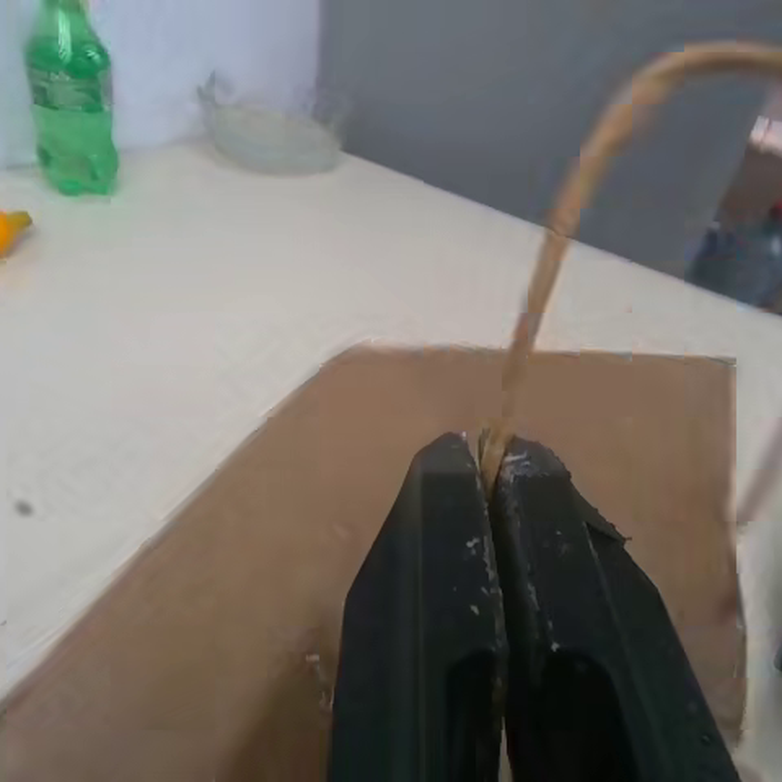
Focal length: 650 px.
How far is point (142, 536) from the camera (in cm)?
27.1
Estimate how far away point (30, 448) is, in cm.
30.2
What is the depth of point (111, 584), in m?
0.250
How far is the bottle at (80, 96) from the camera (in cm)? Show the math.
Real size ≈ 5.8 cm
Edges: (33, 100), (109, 94)
Size in the image = √((109 − 33)² + (100 − 94)²) = 76 px
Distance from the camera = focal length × real size / size in the image = 650 × 5.8 / 76 = 49.6 cm
